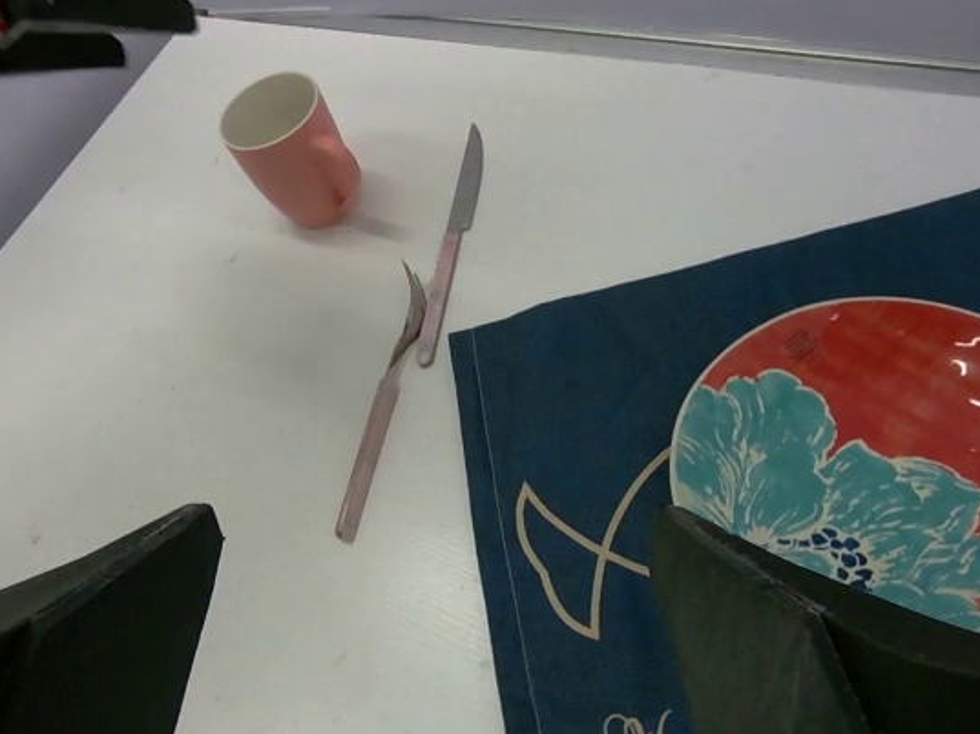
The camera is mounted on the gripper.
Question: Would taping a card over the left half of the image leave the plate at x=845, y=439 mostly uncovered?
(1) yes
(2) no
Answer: 1

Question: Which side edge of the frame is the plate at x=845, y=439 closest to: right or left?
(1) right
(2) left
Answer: 1

